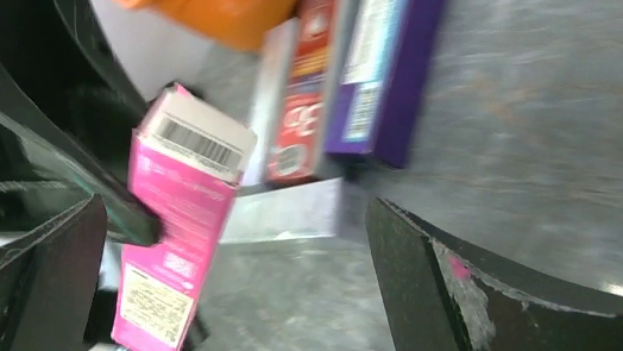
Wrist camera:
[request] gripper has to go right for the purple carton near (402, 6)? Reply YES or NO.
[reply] YES
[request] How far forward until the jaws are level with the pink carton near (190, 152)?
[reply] 1.7 centimetres
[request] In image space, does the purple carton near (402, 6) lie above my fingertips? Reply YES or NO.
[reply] YES
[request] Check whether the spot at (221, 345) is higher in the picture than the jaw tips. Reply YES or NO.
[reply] NO
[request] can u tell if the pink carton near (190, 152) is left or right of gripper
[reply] left
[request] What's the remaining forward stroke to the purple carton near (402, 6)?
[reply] 21.6 centimetres
